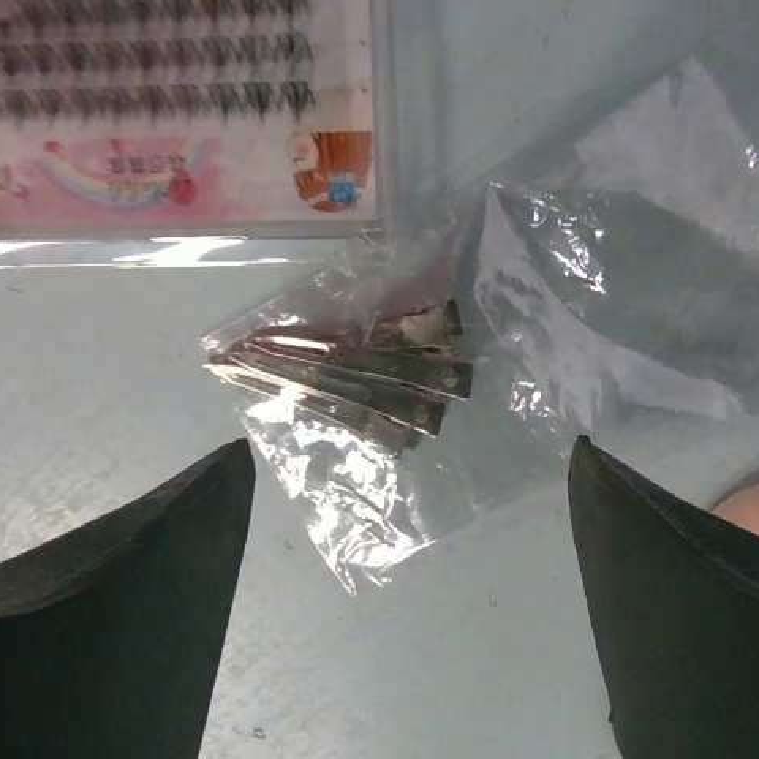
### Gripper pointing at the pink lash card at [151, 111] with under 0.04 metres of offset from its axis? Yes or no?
No

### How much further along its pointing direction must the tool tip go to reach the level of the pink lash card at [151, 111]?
5.9 centimetres

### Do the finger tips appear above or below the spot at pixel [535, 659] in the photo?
Above

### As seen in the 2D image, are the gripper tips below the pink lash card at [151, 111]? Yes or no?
Yes

